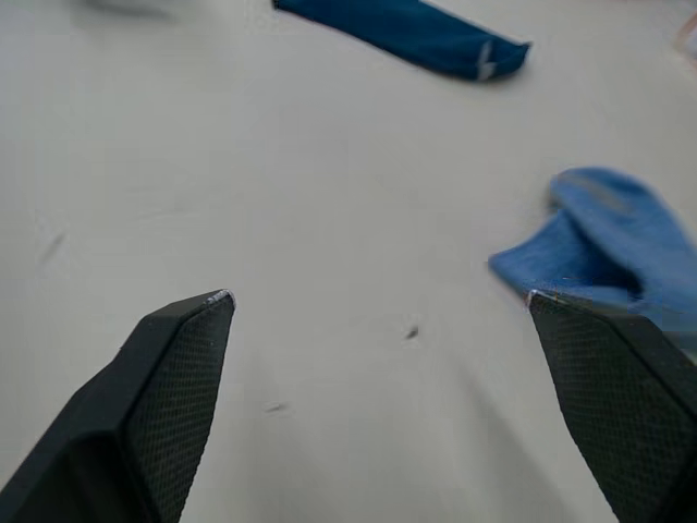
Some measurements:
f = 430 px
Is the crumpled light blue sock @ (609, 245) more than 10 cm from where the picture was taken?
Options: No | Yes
Yes
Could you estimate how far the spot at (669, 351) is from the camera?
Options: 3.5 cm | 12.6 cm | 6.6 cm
6.6 cm
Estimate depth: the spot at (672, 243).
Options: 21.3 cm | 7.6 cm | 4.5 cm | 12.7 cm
21.3 cm
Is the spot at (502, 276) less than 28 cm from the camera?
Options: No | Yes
Yes
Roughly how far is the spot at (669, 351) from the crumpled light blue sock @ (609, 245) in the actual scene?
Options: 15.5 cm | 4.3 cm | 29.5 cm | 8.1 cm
15.5 cm
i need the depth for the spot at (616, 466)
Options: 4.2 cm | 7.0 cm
7.0 cm
